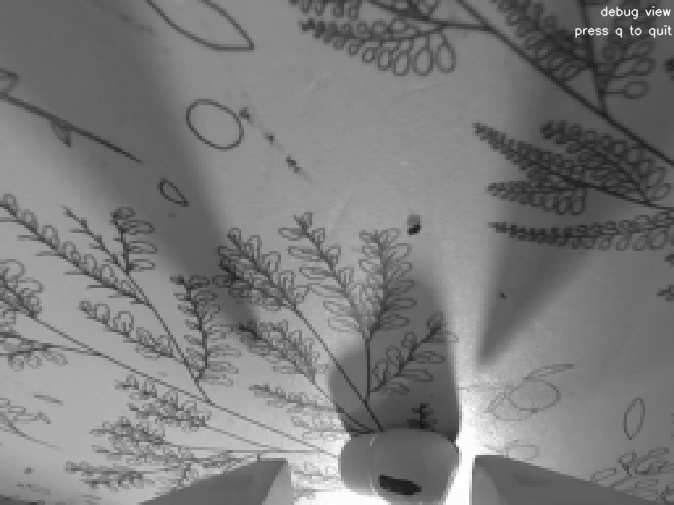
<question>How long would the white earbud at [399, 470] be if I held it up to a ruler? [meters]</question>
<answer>0.022 meters</answer>
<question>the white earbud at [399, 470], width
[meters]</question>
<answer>0.015 meters</answer>
